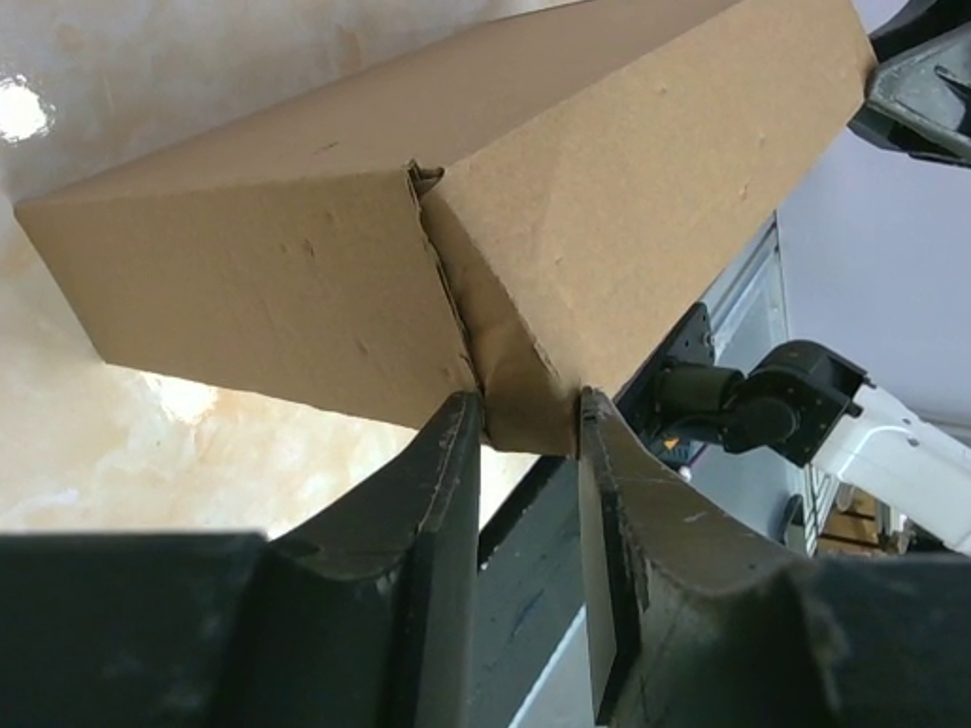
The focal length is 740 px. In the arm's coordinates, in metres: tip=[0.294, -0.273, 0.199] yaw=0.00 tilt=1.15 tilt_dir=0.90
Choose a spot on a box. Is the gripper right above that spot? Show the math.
Box: pixel (496, 210)
Spot straight below the gripper: (509, 406)
Gap right in the picture ~ -0.008 m
Gap up in the picture ~ 0.040 m
Picture right, in the arm's axes = (cos(yaw), sin(yaw)) = (cos(0.00), sin(0.00)) = (1.000, 0.000)
Picture up, in the arm's axes = (-sin(yaw), cos(yaw)) = (0.000, 1.000)
Move = gap right * picture right + gap up * picture up = -0.008 * (1.000, 0.000) + 0.040 * (0.000, 1.000) = (-0.008, 0.040) m
New position = tip + move = (0.294, -0.273) + (-0.008, 0.040) = (0.286, -0.233) m
Length of the move = sqrt((-0.008)**2 + 0.040**2) = 0.041 m
Lined up (within 0.02 m)? 0.041 >= 0.02, so no
